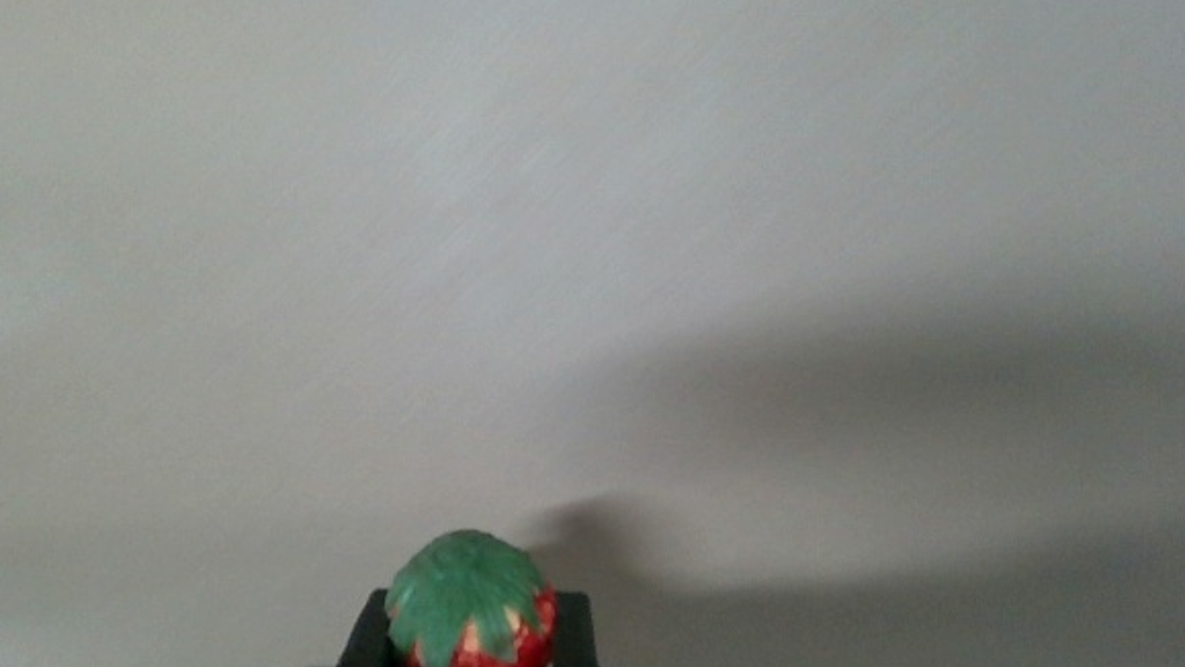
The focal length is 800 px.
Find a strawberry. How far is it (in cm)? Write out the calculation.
Pixel: (473, 608)
Opposite edges: (389, 627), (553, 627)
Apparent size = 553 − 389 = 164 px
True size ≈ 2.8 cm
Distance from the camera = focal length × true size ÷ apparent size = 800 × 2.8 ÷ 164 = 13.7 cm
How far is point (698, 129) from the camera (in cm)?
17.1
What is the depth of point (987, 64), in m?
0.155
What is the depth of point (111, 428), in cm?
21.8
